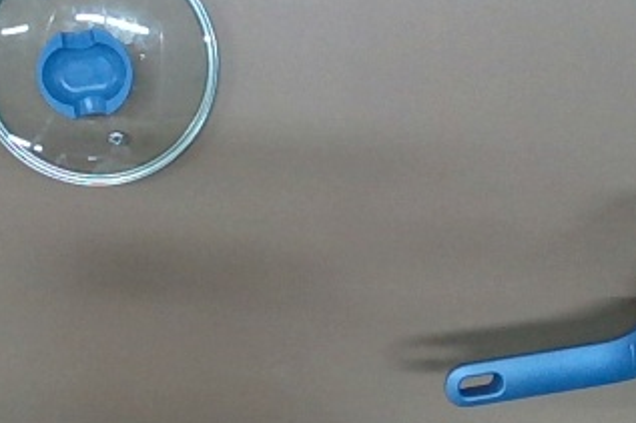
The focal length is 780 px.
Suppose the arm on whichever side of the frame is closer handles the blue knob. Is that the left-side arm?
Yes

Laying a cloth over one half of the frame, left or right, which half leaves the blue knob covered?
Left

